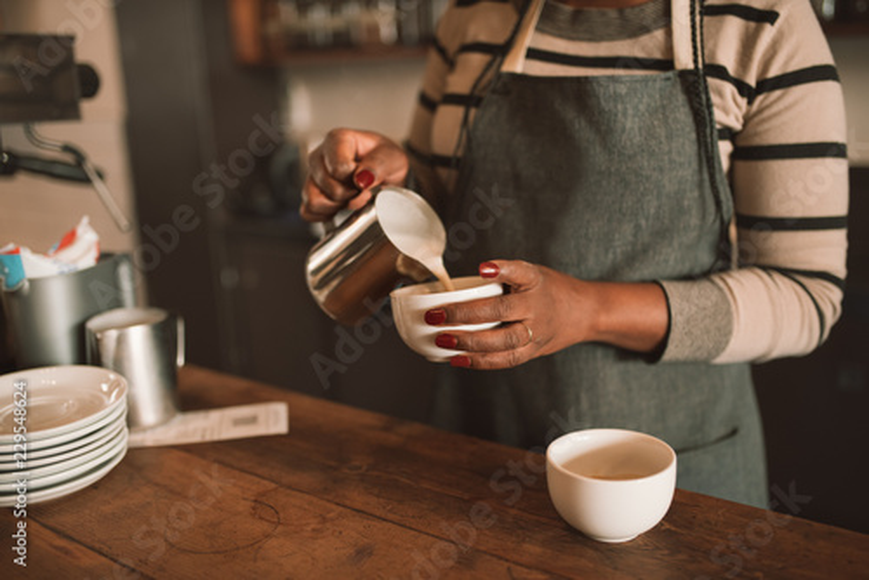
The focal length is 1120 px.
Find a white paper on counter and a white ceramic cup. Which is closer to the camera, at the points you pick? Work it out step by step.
White paper on counter: at (216, 426), depth ≈ 102.6 cm
White ceramic cup: at (610, 481), depth ≈ 79.4 cm
Compare the depths: 79.4 < 102.6
Closer to the camera: white ceramic cup
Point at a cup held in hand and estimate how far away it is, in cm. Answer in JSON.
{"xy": [433, 299], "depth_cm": 88.3}
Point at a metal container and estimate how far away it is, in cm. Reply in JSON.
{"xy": [362, 263], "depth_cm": 100.0}
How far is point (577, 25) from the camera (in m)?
1.09
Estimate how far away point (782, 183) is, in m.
1.00
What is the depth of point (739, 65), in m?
1.01
